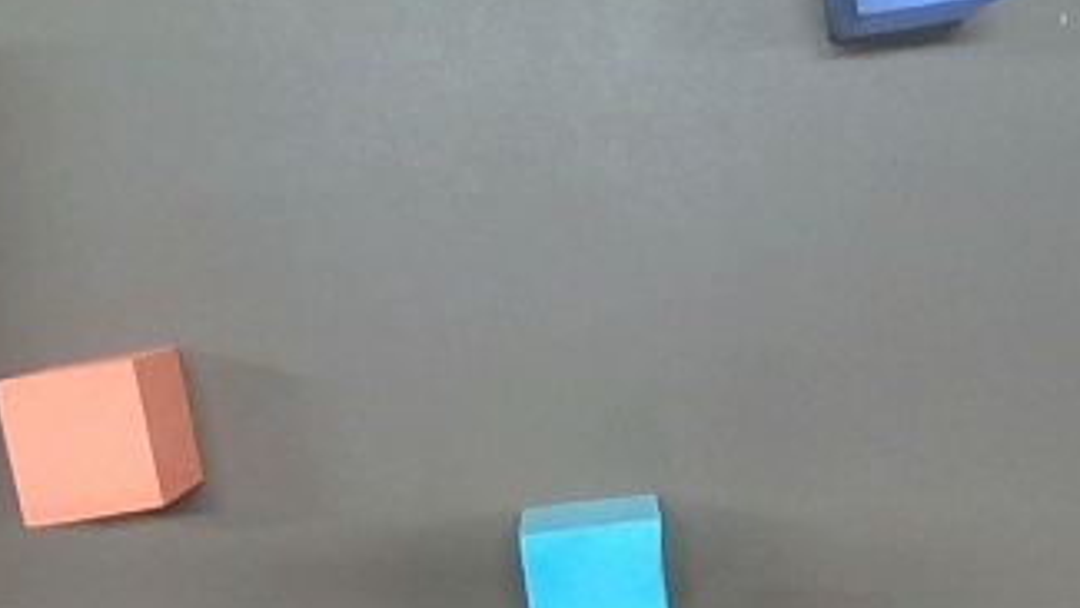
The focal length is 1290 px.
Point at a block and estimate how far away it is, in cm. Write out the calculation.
Position in the image: (98, 433)
Endpoints: (7, 457), (190, 420)
Size in the image = √((190 − 7)² + (457 − 420)²) = 187 px
Physical size ≈ 7.7 cm
Depth = focal length × physical size / size in the image = 1290 × 7.7 / 187 = 53.1 cm
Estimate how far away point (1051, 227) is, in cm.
56.4
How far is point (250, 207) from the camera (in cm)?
56.8
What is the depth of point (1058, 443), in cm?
58.3
